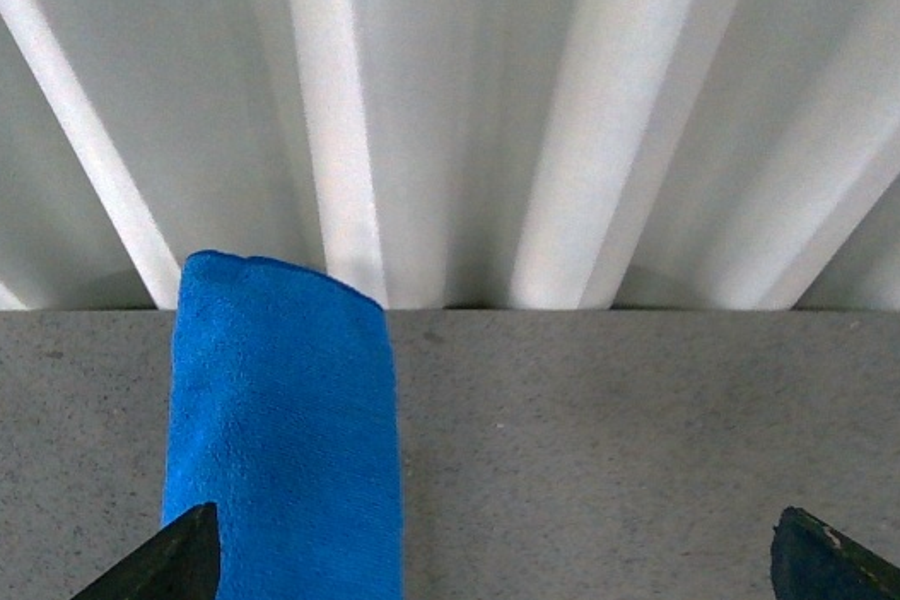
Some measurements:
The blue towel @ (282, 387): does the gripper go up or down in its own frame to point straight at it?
Down
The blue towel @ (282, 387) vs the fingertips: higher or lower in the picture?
Higher
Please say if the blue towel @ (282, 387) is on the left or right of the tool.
Left
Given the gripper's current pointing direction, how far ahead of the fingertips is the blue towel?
~21.1 centimetres
